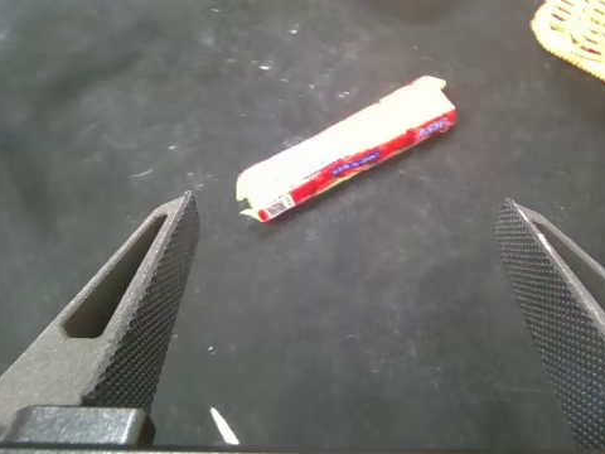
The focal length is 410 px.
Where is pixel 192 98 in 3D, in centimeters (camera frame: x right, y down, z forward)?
(-8.0, -9.3, 30.0)

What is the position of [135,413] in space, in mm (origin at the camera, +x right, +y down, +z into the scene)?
(-27, 30, 66)

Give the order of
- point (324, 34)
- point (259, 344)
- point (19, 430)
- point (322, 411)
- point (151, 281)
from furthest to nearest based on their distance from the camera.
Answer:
point (324, 34), point (259, 344), point (322, 411), point (151, 281), point (19, 430)

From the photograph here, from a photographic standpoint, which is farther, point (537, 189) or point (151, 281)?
point (537, 189)

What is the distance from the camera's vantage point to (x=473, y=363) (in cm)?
18.3

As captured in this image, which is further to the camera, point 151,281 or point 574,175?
point 574,175

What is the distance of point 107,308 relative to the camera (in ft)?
0.298

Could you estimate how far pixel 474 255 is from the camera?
0.203 m

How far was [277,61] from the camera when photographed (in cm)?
29.3

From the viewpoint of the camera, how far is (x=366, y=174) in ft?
0.781

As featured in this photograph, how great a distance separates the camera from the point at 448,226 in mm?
213

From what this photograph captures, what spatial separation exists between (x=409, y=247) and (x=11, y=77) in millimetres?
374

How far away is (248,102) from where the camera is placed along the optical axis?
0.284 metres

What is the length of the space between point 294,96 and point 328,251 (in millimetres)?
115

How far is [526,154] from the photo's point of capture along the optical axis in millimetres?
218

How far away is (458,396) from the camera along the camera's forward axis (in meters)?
0.179

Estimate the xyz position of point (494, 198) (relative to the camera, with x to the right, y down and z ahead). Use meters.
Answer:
(0.102, -0.015, 0.212)

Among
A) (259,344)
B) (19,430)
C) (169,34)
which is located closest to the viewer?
(19,430)

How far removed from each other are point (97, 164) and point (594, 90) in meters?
0.320

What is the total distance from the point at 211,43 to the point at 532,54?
22.6cm

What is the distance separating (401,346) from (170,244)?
0.131 m

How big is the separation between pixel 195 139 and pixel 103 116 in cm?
8.8

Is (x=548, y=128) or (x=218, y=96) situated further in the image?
(x=218, y=96)
